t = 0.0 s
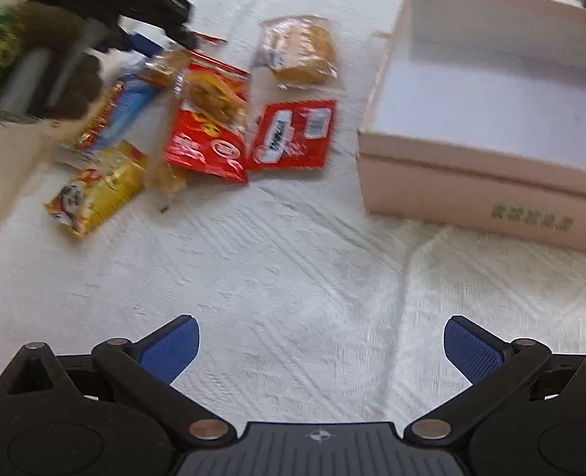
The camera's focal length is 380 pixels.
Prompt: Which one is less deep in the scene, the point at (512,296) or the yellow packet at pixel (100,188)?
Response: point at (512,296)

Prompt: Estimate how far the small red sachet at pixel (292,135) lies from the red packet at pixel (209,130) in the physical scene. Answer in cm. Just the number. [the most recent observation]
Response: 6.1

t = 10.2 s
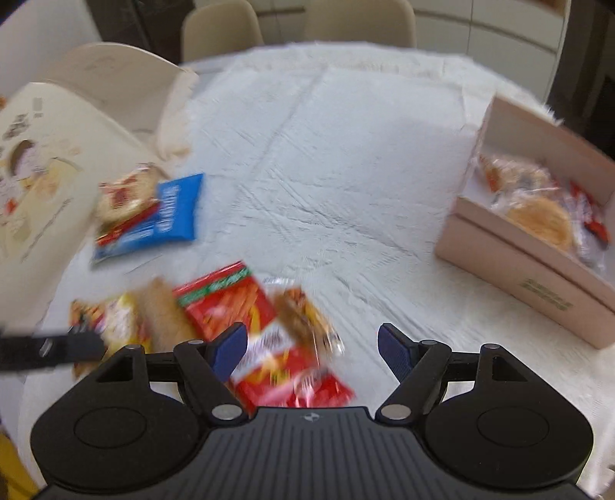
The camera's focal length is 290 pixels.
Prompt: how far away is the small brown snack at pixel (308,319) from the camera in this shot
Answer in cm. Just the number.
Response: 19.9

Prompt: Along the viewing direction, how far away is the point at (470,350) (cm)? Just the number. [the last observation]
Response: 18.1

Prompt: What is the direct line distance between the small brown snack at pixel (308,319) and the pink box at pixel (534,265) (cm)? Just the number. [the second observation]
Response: 17.1

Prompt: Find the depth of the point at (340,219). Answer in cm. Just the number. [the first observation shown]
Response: 22.9

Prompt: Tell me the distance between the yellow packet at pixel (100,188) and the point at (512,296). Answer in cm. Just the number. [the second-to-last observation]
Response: 28.9

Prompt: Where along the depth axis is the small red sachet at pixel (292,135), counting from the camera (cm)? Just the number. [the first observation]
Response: 26.3

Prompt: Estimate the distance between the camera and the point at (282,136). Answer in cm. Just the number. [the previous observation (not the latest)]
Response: 26.5

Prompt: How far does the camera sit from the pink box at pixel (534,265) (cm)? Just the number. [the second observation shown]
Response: 16.0

